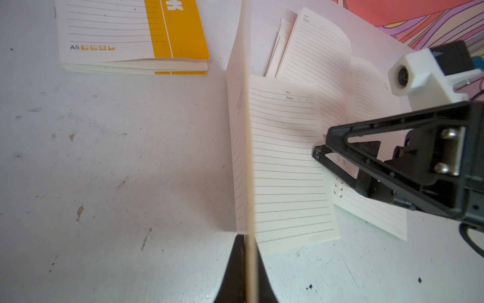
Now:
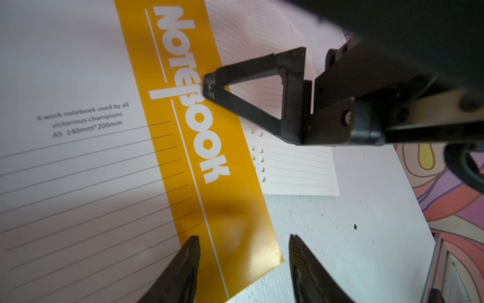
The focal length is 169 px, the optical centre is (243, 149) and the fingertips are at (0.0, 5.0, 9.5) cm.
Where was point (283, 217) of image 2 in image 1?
[349, 231]
